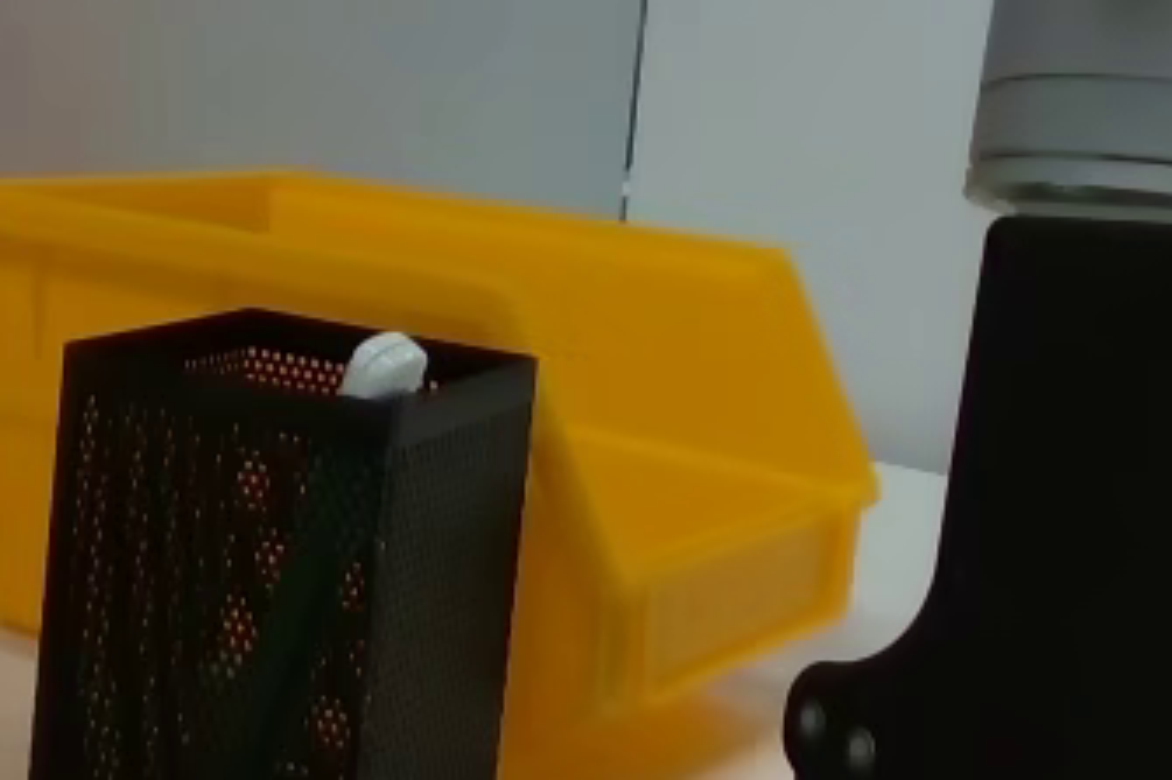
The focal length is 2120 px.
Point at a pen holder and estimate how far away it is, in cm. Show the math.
Pixel: (278, 592)
Edges: (42, 622), (505, 667)
Apparent size = √((505 - 42)² + (667 - 622)²) = 465 px
True size ≈ 9.6 cm
Distance from the camera = focal length × true size / apparent size = 2120 × 9.6 / 465 = 43.8 cm
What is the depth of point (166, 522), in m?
0.41
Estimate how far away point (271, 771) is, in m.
0.40
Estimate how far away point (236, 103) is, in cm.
74.0
